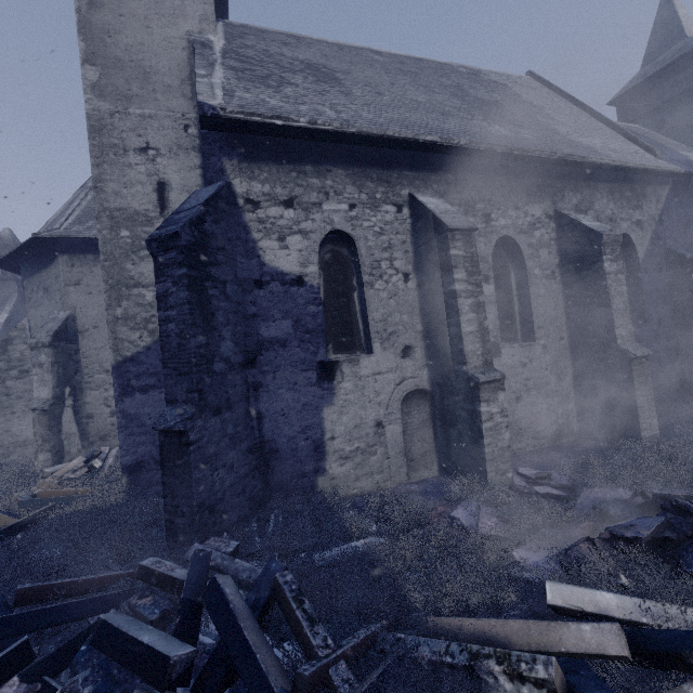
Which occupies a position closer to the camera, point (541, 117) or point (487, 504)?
point (487, 504)

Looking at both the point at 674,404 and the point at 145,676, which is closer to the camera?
the point at 145,676

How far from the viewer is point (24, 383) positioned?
40.2 feet

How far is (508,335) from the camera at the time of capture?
8.89 metres

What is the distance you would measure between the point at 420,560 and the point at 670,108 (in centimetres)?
2563

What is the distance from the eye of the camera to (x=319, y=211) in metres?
6.96

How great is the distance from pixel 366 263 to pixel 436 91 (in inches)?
282

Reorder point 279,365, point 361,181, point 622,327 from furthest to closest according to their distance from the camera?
point 622,327, point 361,181, point 279,365

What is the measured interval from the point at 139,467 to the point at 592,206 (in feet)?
43.6

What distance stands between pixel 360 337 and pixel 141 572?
17.1 feet

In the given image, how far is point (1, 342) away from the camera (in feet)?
39.2

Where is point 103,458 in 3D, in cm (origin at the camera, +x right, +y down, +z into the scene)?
(-717, 331, 1023)

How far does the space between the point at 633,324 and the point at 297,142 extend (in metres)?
10.8

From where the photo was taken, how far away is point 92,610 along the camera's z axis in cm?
405

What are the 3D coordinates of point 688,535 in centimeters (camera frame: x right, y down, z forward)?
(364, 201, 369)

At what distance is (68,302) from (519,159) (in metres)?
13.7

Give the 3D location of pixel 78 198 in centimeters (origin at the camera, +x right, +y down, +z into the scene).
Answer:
(-915, -505, 1184)

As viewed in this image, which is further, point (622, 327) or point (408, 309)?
point (622, 327)

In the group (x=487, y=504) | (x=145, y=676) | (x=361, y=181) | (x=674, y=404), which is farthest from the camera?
(x=674, y=404)

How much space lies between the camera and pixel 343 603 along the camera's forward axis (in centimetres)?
363

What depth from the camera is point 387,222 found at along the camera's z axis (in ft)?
24.4

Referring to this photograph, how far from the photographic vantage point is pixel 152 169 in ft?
26.9

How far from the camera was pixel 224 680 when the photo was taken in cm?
313
